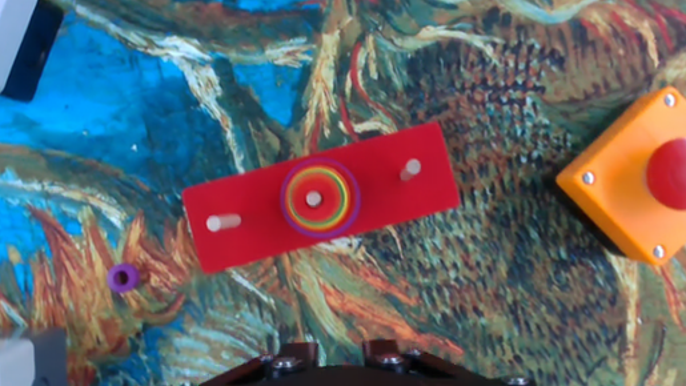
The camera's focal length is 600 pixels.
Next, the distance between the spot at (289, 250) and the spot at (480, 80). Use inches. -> 6.7 inches
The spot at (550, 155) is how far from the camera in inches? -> 15.8 inches
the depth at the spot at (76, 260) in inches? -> 16.0 inches
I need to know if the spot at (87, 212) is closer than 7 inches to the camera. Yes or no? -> No
